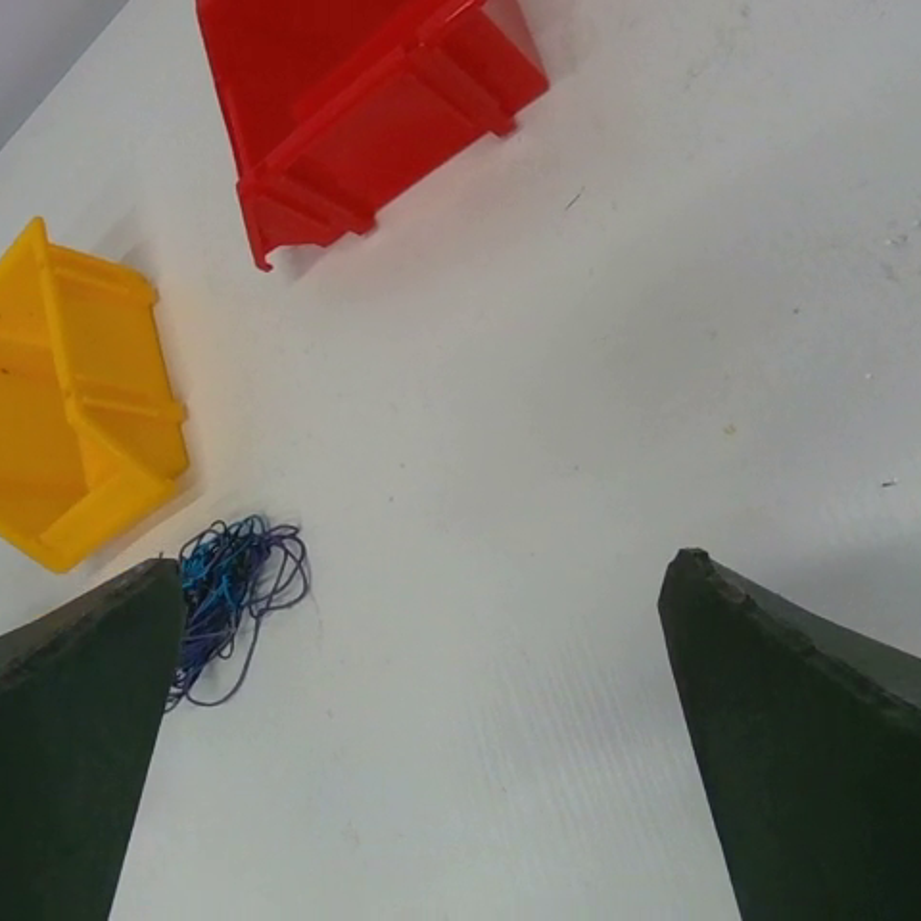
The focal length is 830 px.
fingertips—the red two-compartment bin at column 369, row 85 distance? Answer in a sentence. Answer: Measured at the fingertips, my distance to the red two-compartment bin is 25.7 cm.
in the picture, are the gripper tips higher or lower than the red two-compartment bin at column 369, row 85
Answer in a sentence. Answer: The gripper tips are lower in the picture.
